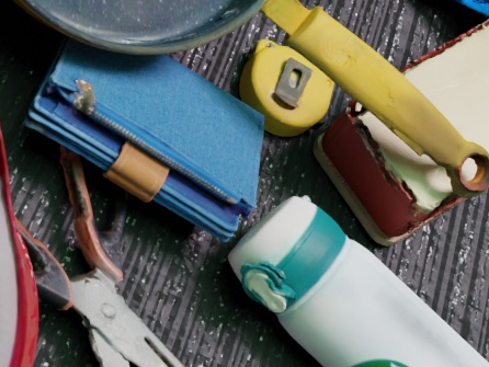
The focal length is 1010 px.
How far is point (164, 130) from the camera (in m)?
0.545
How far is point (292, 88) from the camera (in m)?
0.616
